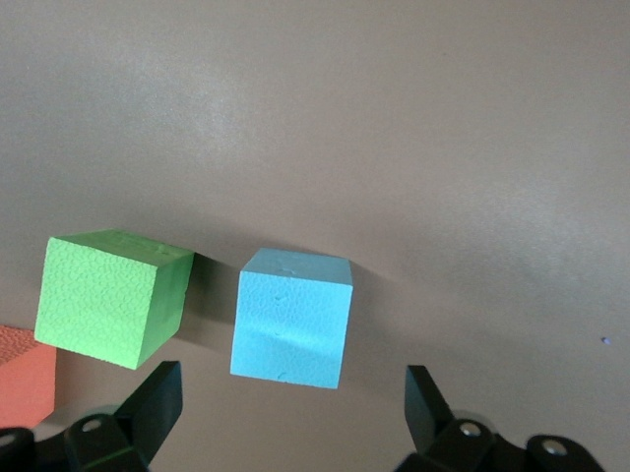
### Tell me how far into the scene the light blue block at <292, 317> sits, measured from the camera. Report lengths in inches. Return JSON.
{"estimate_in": 7.9}

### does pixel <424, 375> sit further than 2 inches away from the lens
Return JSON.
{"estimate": true}

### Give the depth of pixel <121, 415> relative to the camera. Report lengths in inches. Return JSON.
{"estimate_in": 4.5}

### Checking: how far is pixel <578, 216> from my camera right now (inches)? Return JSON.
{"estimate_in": 9.6}

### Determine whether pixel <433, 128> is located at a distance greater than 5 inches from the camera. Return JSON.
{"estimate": true}

